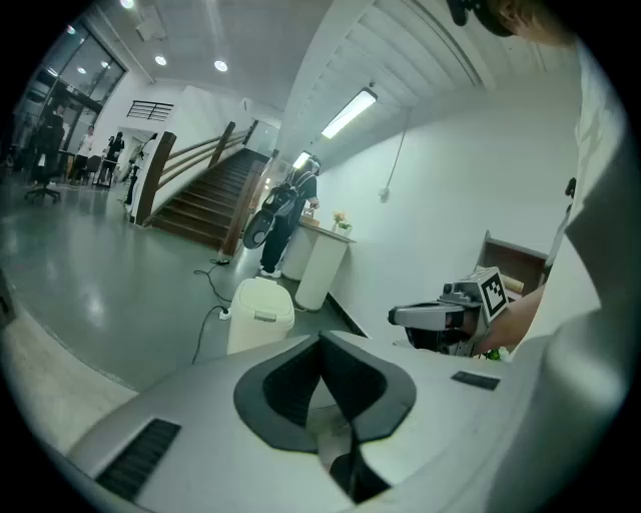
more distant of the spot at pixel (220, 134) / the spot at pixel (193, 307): the spot at pixel (220, 134)
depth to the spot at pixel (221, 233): 211 centimeters
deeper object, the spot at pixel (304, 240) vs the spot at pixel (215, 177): the spot at pixel (215, 177)
